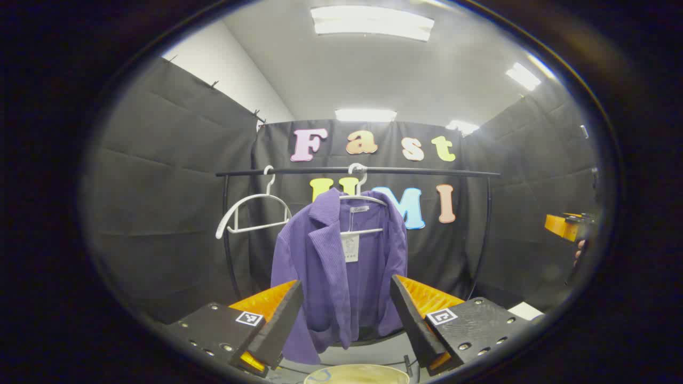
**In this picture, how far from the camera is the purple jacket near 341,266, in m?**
0.304 m

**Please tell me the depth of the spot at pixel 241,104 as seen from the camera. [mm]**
1284 mm

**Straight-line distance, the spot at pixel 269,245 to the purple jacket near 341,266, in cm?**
92.8 cm

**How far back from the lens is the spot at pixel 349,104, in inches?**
105.8 in

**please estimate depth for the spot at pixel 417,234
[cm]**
101.9 cm

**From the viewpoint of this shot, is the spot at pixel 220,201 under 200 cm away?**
yes

